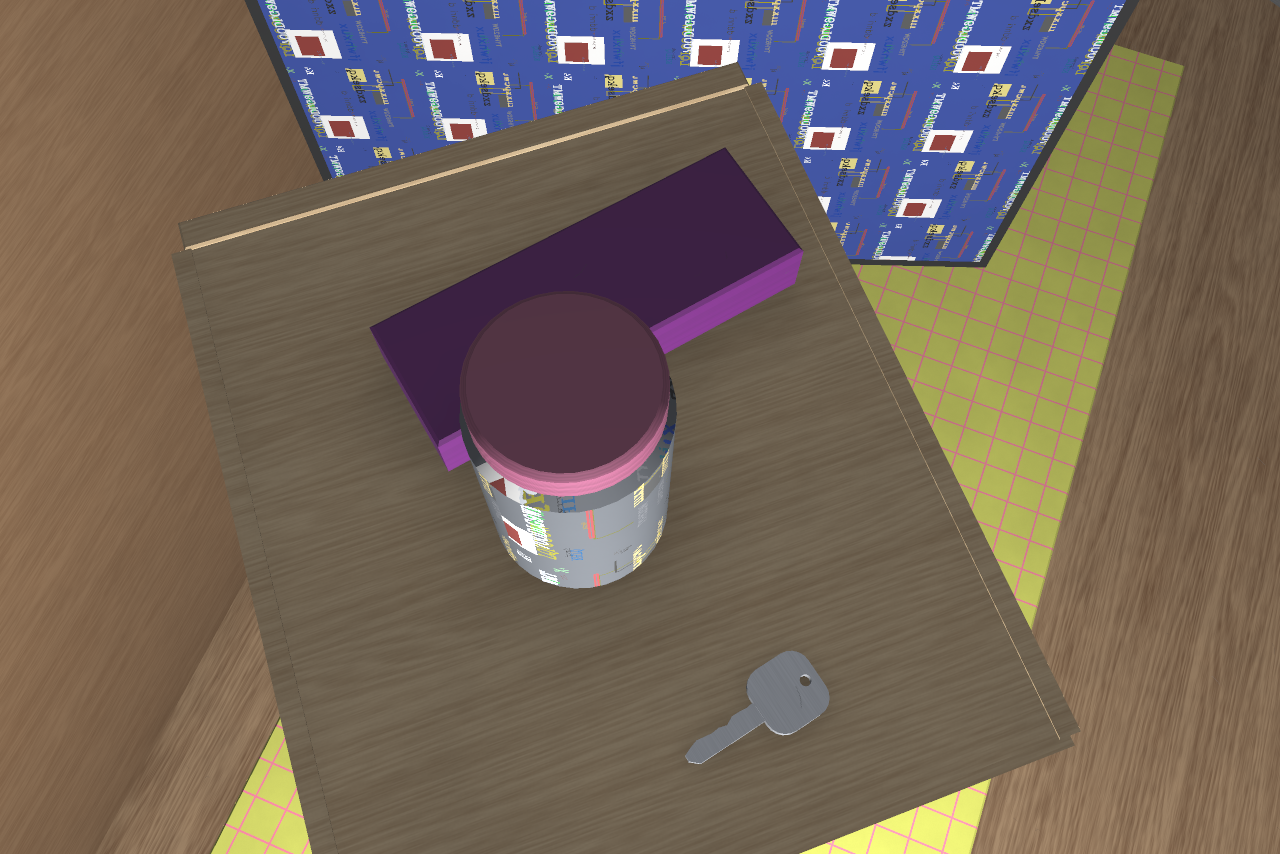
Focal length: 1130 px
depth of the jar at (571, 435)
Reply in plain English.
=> The jar at (571, 435) sits 30.1 centimeters from the camera.
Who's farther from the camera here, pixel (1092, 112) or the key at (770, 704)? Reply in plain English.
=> Ranking pixel (1092, 112) and the key at (770, 704) by depth, the farther comes out as pixel (1092, 112).
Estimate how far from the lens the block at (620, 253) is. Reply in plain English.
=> Relative to the camera, the block at (620, 253) sits at a depth of 42.0 centimeters.
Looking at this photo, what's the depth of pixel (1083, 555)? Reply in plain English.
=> The z-distance from the camera to pixel (1083, 555) is 169.4 centimeters.
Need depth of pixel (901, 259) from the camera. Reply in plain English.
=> Relative to the camera, pixel (901, 259) sits at a depth of 104.6 centimeters.
